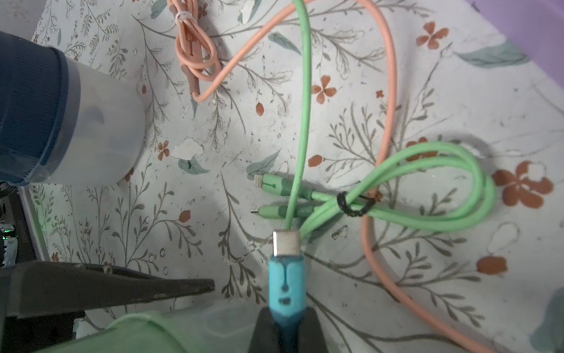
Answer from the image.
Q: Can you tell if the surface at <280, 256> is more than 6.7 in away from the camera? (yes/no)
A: no
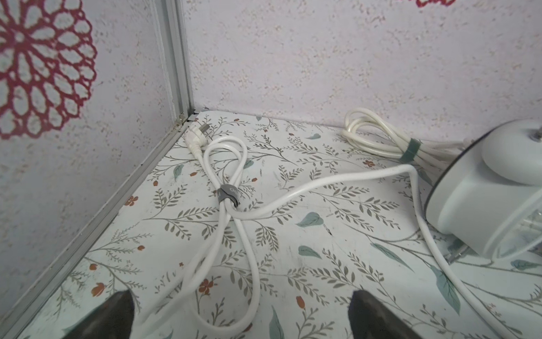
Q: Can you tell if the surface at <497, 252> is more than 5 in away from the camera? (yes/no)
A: yes
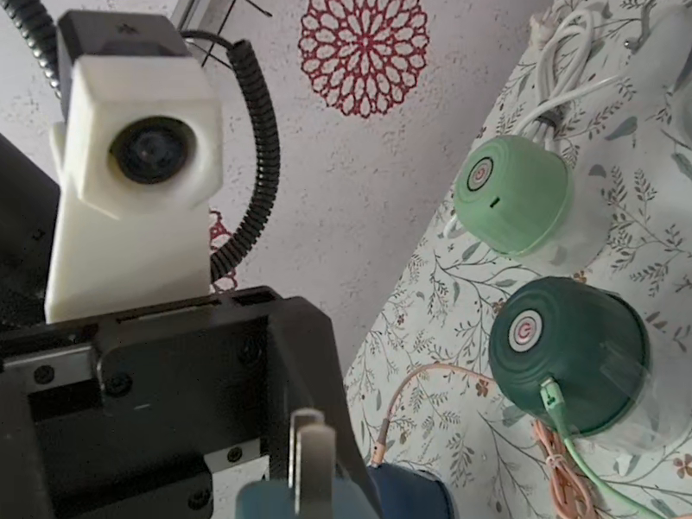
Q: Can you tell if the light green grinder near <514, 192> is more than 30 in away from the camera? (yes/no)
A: no
